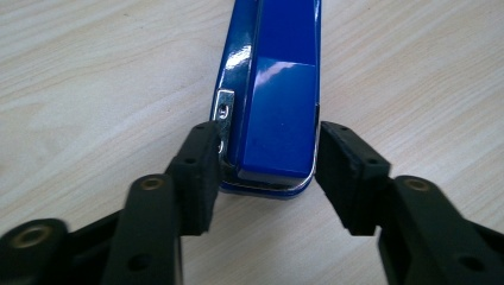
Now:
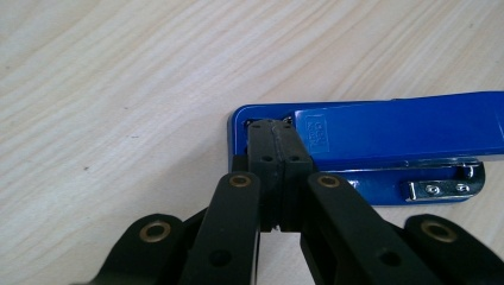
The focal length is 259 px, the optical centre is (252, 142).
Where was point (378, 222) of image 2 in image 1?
on the gripper
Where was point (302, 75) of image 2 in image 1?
out of view
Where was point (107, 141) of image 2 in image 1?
out of view
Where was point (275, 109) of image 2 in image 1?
out of view
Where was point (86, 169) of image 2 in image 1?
out of view
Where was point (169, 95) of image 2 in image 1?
out of view
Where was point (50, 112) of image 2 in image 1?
out of view
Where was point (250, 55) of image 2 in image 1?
out of view
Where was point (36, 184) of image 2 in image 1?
out of view
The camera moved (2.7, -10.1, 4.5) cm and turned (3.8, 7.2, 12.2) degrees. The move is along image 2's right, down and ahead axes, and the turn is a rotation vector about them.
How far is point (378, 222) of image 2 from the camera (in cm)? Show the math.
Match in image 1: it moves with the camera, so can't triangulate
Depth ≈ 5.9 cm
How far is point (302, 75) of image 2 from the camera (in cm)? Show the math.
Match in image 1: out of view, so can't triangulate
Depth ≈ 15.0 cm
